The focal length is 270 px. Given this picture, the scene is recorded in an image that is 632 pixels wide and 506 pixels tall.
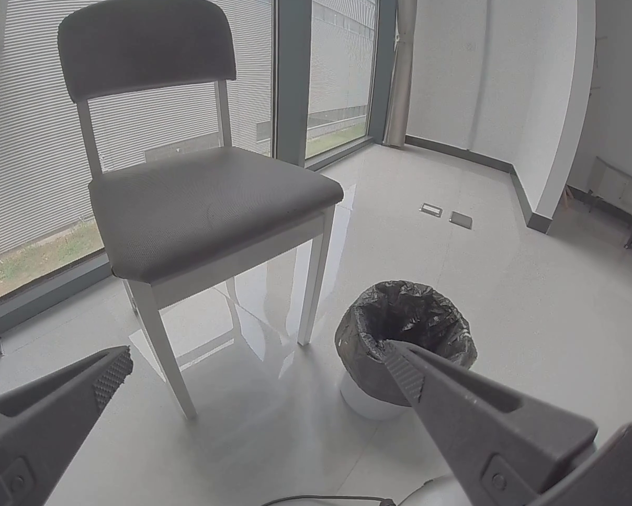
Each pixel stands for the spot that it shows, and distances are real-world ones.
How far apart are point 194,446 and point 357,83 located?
8.068 ft

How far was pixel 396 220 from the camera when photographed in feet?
4.397

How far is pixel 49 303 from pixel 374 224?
131.5 cm

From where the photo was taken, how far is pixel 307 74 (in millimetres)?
1134

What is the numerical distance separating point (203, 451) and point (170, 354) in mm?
268

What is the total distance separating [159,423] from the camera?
46.9cm

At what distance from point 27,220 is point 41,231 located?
5.9 centimetres

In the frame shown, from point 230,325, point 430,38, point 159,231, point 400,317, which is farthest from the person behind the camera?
point 430,38

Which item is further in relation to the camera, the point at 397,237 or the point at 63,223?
the point at 397,237

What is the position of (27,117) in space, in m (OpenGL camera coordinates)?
(-0.747, 0.346, -0.394)

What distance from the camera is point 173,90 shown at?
2.494 feet

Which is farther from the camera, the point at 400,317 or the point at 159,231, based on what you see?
the point at 400,317

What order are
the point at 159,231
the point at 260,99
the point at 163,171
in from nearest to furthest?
the point at 159,231, the point at 163,171, the point at 260,99

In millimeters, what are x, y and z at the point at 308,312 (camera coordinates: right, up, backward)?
(-15, -136, -632)

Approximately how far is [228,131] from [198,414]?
688 mm

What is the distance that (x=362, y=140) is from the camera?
2385mm

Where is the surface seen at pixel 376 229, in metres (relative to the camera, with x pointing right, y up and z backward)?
(0.276, 0.102, -1.240)

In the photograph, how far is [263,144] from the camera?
1.323 m

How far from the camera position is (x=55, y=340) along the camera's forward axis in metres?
0.513

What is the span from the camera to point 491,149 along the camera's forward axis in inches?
93.24

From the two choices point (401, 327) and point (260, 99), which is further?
point (260, 99)

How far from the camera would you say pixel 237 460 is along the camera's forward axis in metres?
0.458

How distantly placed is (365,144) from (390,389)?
2.340 meters
